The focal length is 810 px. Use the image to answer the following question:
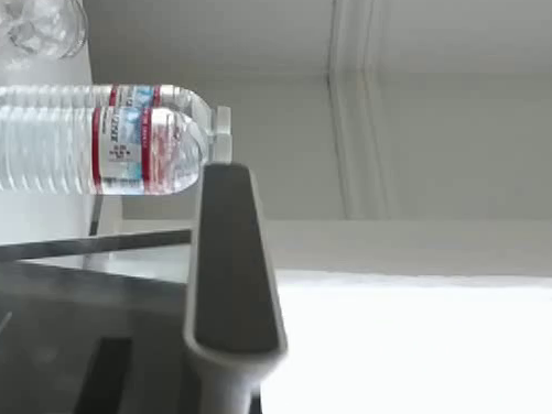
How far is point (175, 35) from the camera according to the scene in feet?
4.868

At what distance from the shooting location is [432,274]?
1211 millimetres

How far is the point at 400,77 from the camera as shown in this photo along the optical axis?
155.8 centimetres

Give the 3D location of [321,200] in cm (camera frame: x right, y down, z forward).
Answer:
(7.2, -0.9, 134.2)

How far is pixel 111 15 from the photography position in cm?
145.3

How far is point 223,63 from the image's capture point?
152.7 centimetres

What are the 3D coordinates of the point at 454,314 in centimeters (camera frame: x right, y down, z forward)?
(27.7, 17.0, 128.7)

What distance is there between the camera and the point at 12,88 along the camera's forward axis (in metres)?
0.630

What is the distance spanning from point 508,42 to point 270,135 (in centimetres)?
45.3

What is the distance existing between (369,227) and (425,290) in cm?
12.9

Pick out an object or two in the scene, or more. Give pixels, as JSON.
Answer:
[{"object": "door", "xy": [44, 335]}, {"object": "handle", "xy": [236, 268]}]

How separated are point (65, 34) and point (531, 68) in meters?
1.077

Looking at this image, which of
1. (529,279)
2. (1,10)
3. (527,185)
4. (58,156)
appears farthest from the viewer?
(527,185)

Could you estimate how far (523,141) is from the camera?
1454 millimetres

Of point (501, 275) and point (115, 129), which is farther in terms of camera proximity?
point (501, 275)

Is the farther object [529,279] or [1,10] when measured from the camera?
[529,279]

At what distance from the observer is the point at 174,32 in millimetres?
1477

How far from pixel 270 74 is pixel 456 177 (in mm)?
403
